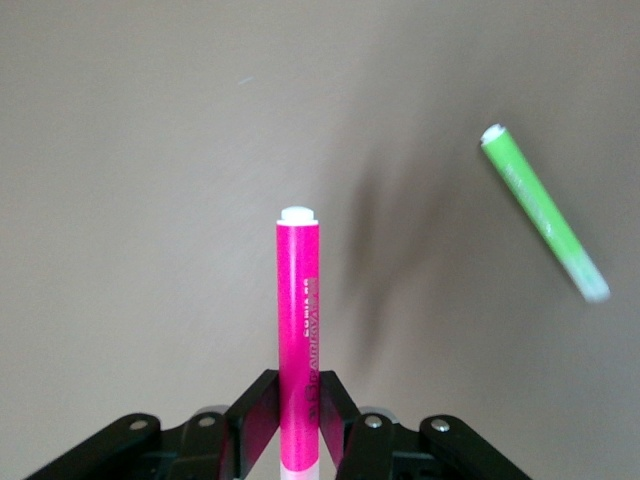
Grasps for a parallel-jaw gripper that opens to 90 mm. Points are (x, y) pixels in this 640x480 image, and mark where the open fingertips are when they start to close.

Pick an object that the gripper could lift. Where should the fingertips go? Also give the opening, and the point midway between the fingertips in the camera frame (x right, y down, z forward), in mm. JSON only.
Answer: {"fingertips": [[519, 235], [569, 199]], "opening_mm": 38, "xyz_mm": [141, -17, 246]}

